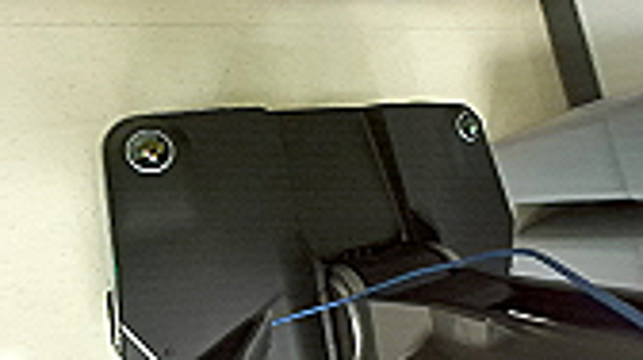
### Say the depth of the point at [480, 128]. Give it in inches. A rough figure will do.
26 in

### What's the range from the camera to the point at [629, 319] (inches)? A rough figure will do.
8 in

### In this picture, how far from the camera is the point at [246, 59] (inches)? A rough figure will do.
32 in

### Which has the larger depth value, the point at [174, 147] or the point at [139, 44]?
the point at [139, 44]

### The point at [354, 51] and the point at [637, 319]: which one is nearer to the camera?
the point at [637, 319]

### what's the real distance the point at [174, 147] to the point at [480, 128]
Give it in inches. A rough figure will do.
21 in

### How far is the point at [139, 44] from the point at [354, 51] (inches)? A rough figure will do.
20 in

